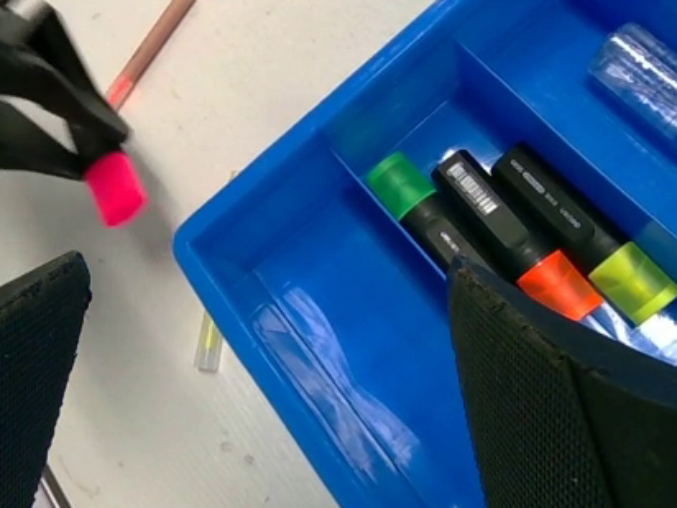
How broad is the green-ended highlighter at (x=597, y=247)?
Answer: 2.5 cm, roughly.
How far off is the blue tray from whoever took this picture?
Answer: About 36.2 cm.
longest dimension the green-ended highlighter at (x=597, y=247)
Answer: It's about 10.3 cm long.
